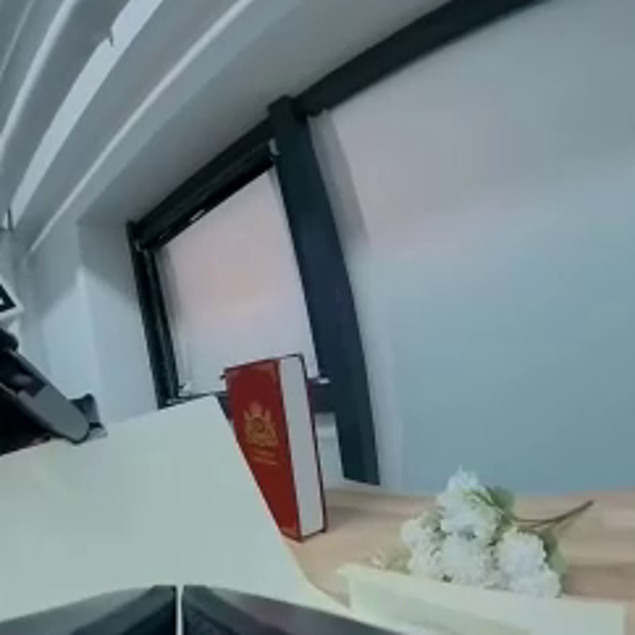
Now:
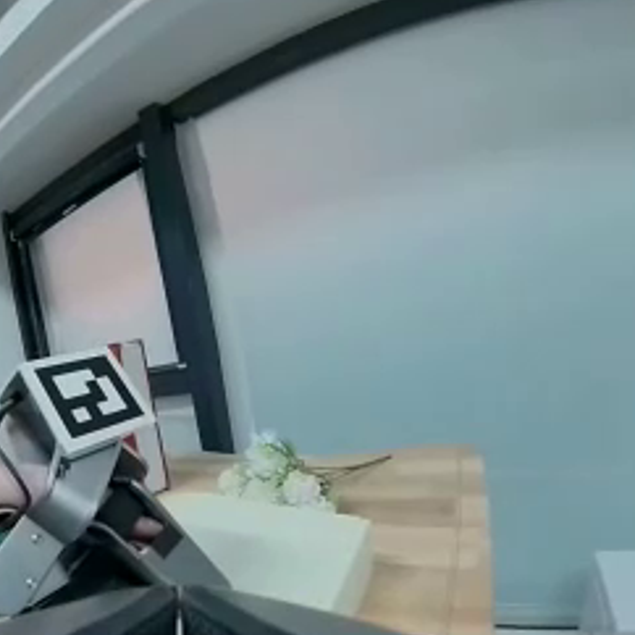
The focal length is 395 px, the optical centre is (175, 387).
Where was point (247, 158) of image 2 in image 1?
[388, 152]
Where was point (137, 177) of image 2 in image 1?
[270, 176]
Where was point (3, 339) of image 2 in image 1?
[130, 348]
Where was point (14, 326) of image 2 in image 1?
[140, 335]
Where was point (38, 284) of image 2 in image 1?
[164, 293]
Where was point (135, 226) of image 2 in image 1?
[269, 230]
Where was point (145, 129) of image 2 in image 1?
[276, 125]
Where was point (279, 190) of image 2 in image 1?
[433, 182]
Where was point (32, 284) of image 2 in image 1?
[159, 293]
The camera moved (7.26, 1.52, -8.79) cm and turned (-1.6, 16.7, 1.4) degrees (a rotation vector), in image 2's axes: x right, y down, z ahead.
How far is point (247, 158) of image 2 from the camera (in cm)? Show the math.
Same point in image 1: (388, 152)
Lens distortion: too large to triangulate
Estimated depth: about 108.8 cm
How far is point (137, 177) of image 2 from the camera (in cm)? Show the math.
Same point in image 1: (270, 176)
Lens distortion: too large to triangulate
Estimated depth: about 131.2 cm
